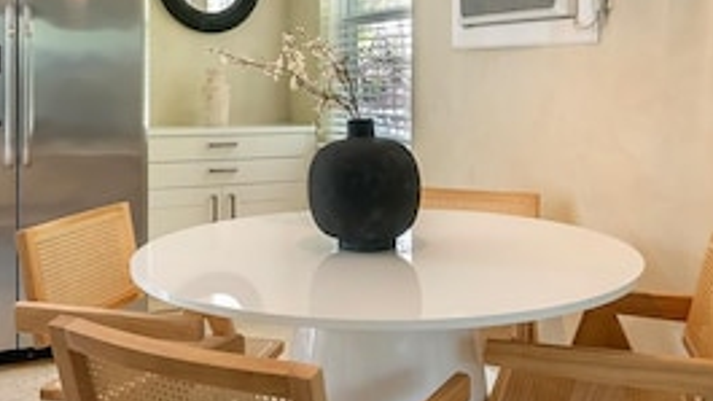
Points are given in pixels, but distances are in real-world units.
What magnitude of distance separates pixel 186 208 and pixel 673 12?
91.0 inches

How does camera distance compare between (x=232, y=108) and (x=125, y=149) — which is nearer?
(x=125, y=149)

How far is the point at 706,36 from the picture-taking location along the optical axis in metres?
2.02

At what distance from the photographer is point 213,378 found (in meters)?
1.05

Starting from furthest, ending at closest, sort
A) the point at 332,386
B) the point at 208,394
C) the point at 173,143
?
the point at 173,143 > the point at 332,386 > the point at 208,394

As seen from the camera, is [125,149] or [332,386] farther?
[125,149]

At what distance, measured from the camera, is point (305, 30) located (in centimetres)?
405

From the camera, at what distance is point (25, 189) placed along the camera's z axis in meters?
3.12

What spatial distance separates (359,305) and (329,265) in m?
0.29

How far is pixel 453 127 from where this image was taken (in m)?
3.08

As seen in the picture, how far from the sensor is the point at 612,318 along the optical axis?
198cm

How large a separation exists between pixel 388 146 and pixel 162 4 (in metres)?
2.58

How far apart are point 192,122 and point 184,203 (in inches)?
24.4

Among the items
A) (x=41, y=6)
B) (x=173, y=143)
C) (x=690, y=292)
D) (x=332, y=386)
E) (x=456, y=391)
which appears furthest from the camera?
(x=173, y=143)

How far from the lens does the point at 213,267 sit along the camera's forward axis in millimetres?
1625

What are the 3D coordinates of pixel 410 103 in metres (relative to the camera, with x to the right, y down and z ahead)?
(0.23, -0.41, 3.32)

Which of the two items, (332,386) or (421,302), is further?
(332,386)

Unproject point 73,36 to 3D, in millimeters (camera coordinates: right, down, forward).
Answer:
(-1115, -654, 3101)

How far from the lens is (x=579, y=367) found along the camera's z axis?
1455 mm

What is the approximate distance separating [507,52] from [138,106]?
1519 mm

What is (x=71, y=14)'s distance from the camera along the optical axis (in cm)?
309

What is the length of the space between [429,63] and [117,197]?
54.2 inches

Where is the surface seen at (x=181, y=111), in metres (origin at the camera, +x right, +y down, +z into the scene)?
(-0.89, -0.46, 4.07)
